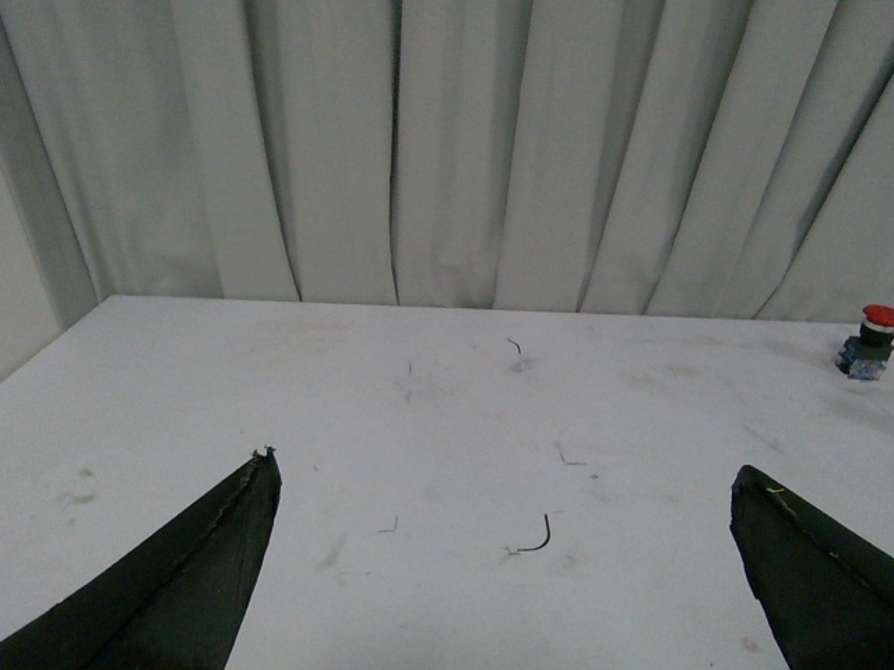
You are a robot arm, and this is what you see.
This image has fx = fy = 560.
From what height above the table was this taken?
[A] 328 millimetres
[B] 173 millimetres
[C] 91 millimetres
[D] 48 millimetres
[A]
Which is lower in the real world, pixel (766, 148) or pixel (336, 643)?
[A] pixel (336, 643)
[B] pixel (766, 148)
[A]
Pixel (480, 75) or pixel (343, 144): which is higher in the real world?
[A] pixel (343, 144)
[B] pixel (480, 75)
[B]
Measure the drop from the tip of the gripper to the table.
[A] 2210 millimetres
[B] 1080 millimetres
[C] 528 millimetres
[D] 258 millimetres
[D]
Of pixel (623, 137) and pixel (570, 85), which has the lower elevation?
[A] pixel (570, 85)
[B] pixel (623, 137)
[B]
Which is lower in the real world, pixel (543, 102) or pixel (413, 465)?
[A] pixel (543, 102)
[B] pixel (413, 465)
[B]
